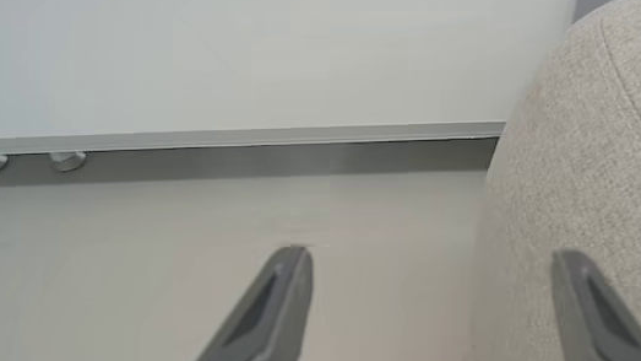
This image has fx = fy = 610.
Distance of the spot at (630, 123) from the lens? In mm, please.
212 mm
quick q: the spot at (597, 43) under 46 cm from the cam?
yes
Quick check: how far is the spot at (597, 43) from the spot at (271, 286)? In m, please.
0.223 m
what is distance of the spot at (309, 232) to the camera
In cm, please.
68.3 cm
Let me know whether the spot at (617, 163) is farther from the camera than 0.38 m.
no
